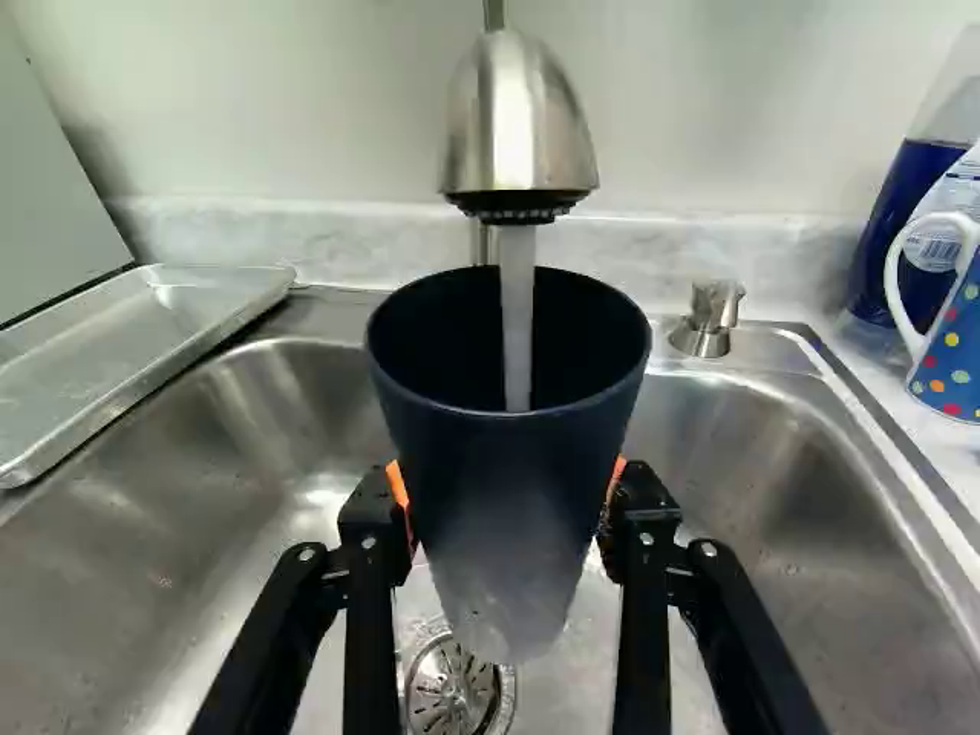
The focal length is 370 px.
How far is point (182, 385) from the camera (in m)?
0.318
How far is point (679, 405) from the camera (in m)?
0.331
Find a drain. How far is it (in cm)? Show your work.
Position in the image: (447, 688)
Edge pixels: (406, 675), (513, 675)
Apparent span = 513 − 406 = 107 px
Physical span ≈ 9.8 cm
Distance = focal length × physical span ÷ apparent span = 370 × 9.8 ÷ 107 = 33.9 cm
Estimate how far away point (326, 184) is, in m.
0.423
